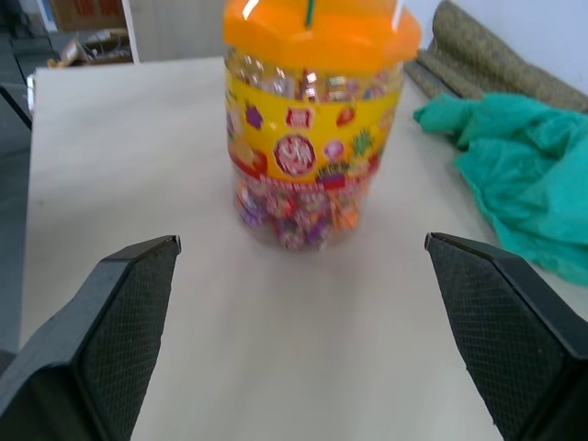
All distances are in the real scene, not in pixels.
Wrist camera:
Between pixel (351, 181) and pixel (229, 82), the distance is 12.1 cm.
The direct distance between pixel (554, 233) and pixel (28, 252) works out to 46.7 cm.
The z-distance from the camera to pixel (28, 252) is 30.3 cm.
